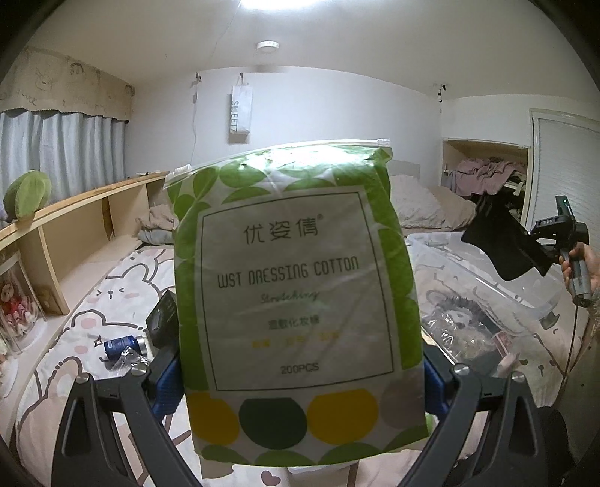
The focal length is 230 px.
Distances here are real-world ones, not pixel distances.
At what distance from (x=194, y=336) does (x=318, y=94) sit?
1.48 meters

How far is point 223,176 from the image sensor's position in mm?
94

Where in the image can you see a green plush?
[26, 195]

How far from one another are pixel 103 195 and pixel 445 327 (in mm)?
1076

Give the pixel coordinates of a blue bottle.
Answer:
(120,345)

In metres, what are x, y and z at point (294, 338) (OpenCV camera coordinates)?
(-0.001, 0.028, 0.075)

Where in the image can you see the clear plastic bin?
(469, 277)

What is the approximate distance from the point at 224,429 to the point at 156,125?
5.072 feet

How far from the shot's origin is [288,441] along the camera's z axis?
6.3cm

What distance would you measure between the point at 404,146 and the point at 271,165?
1.66m

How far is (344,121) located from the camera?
124.3cm

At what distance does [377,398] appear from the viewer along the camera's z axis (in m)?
0.07

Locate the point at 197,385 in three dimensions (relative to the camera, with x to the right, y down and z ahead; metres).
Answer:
(-0.038, 0.049, 0.072)

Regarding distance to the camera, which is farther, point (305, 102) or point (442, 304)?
point (305, 102)

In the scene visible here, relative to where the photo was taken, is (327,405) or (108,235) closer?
(327,405)

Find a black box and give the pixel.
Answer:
[163, 318]

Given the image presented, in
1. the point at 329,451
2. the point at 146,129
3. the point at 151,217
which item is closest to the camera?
the point at 329,451

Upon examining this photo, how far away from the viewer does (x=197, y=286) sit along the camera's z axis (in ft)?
0.27

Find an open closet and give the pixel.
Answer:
[488, 172]

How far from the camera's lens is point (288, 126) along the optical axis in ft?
3.97

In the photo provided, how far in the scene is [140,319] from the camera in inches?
18.38

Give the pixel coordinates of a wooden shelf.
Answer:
(75, 232)

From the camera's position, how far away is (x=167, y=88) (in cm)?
95.0
